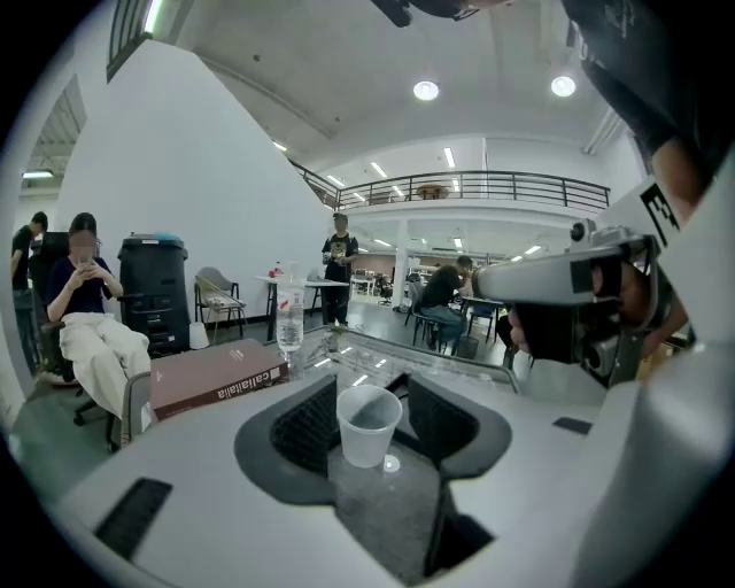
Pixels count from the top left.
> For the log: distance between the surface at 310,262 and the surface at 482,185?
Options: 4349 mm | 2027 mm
4349 mm
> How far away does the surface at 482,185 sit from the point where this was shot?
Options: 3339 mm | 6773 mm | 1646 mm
3339 mm
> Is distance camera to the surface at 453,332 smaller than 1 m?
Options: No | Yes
No
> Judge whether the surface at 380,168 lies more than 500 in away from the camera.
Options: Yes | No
No
